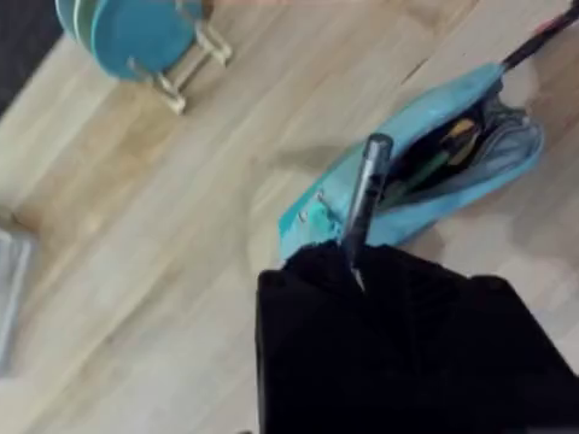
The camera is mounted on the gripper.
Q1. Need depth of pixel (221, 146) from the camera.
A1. 456 mm

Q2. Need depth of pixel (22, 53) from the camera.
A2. 1440 mm

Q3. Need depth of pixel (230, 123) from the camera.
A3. 454 mm

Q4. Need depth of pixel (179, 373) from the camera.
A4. 468 mm

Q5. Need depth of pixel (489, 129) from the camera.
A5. 390 mm

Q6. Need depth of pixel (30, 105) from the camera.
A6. 488 mm

